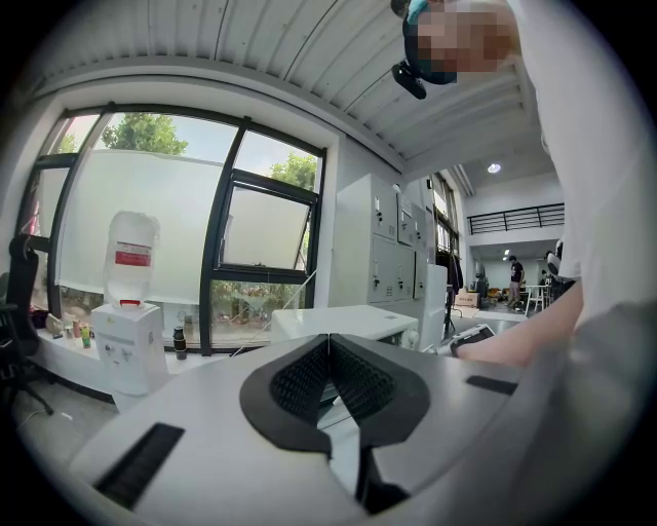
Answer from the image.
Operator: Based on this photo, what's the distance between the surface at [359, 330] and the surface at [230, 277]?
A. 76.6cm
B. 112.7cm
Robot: B
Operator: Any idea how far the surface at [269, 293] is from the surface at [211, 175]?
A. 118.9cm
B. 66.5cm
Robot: A
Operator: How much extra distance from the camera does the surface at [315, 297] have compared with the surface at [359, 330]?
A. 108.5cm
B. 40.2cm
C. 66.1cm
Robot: A
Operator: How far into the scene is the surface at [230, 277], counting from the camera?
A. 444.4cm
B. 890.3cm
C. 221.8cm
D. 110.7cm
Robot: D
